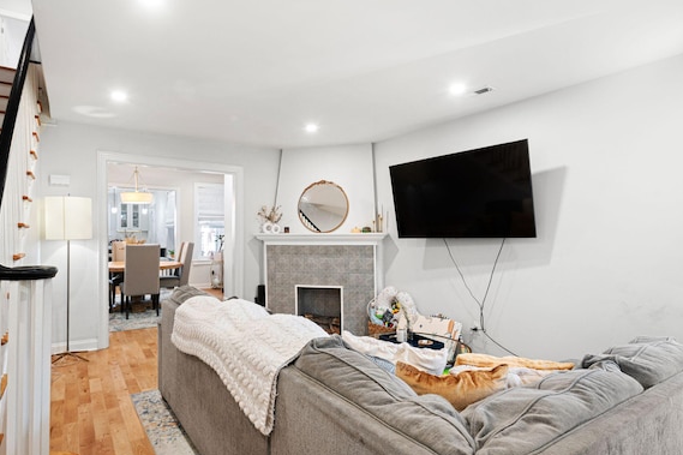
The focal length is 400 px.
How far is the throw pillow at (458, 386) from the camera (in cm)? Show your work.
Opposite edges: (395, 374), (506, 377)
Actual size ~ 35.5 cm
Apparent size = sqrt((506 - 395)**2 + (377 - 374)**2) = 111 px
Distance = focal length * actual size / apparent size = 400 * 35.5 / 111 = 127.9 cm
